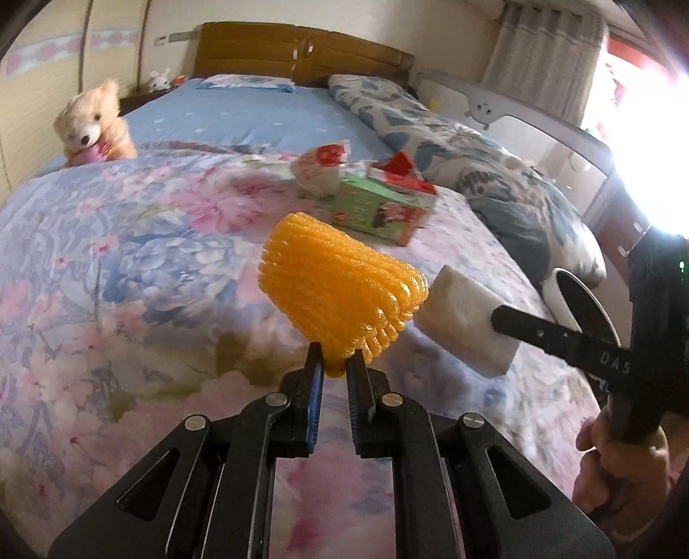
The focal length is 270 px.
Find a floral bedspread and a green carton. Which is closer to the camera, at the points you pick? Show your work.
Floral bedspread: pixel (130, 262), depth ≈ 17.2 cm
Green carton: pixel (367, 206), depth ≈ 24.6 cm
Compare the depths: 17.2 < 24.6
Closer: floral bedspread
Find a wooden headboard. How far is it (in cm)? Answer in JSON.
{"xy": [307, 55], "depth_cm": 150.4}
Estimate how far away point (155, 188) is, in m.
0.249
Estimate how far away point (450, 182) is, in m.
0.544
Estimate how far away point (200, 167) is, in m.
0.298
